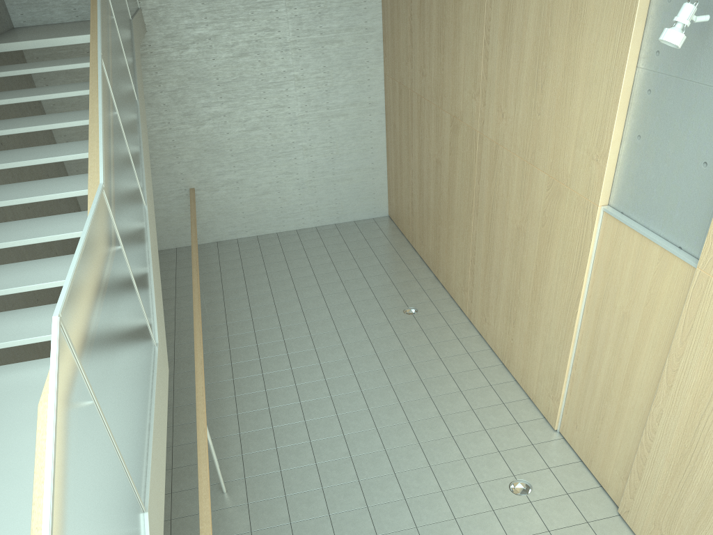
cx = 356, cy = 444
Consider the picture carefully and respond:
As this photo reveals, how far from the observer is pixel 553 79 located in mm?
4363

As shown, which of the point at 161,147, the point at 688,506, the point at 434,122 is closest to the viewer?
the point at 688,506

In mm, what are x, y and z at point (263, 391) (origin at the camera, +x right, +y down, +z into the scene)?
(-984, -566, 6265)

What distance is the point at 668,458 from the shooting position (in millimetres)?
3922

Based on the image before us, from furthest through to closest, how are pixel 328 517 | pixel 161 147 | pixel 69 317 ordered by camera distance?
pixel 161 147, pixel 328 517, pixel 69 317

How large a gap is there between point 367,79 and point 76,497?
8640 millimetres

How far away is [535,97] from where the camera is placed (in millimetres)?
4654

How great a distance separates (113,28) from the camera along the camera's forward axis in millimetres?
4851

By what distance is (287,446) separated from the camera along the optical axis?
5.56 metres

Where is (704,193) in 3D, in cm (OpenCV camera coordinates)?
(193, -139, 328)

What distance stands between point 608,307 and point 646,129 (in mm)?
1157

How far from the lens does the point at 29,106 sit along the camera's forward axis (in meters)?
7.31

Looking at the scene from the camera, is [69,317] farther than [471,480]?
No

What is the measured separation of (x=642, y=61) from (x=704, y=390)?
78.9 inches

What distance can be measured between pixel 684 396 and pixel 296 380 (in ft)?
12.6

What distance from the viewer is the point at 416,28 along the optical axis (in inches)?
272

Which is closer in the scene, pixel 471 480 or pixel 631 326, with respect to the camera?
pixel 631 326

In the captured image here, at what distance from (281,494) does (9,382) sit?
86.7 inches

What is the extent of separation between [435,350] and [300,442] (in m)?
2.04

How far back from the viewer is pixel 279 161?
29.4ft

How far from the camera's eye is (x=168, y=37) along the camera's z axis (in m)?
7.73

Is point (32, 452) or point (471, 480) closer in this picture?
point (32, 452)

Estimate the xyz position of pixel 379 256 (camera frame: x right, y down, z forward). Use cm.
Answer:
(34, -275, 865)
